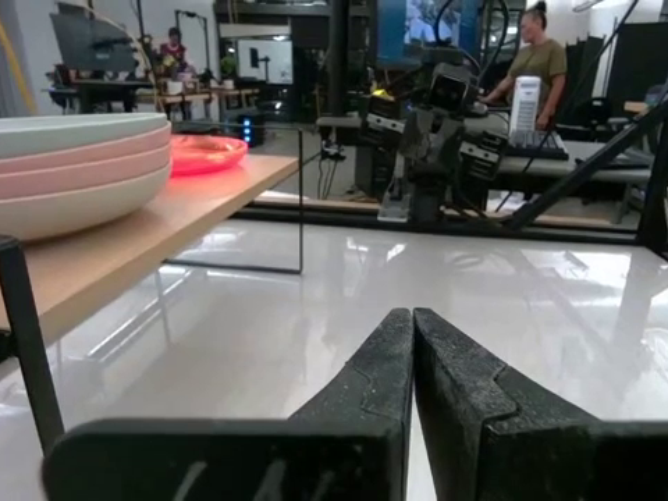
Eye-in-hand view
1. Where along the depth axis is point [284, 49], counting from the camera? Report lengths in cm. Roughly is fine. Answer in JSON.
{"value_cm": 399}
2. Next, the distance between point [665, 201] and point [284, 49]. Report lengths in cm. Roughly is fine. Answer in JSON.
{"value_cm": 385}
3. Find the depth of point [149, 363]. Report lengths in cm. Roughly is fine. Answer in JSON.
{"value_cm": 41}
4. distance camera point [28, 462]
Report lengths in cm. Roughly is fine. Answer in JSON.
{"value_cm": 31}
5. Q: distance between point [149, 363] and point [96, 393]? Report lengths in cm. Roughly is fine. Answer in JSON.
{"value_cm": 5}
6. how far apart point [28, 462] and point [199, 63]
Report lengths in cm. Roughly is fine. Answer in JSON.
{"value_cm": 421}
